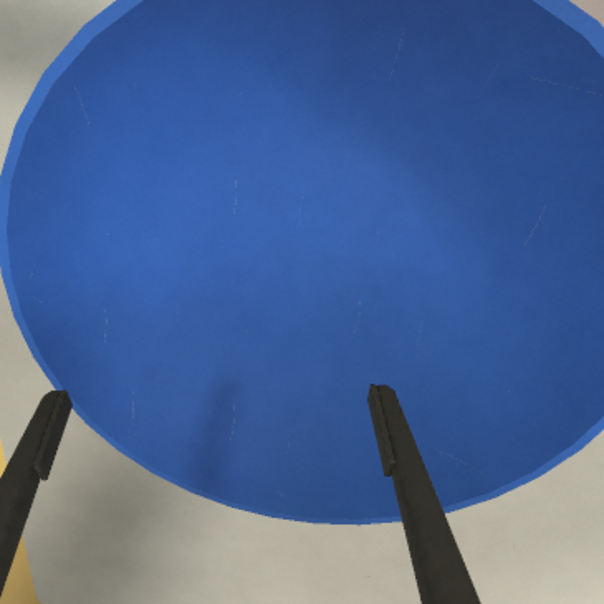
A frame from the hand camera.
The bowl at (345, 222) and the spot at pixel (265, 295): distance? 3.9 cm
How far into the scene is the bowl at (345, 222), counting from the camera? 15.3 cm
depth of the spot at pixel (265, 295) 17.0 cm
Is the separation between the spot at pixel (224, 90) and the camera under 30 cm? Yes
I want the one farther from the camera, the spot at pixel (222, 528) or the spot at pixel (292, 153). The spot at pixel (222, 528)
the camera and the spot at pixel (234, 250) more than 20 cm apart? No
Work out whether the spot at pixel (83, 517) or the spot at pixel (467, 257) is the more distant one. The spot at pixel (83, 517)
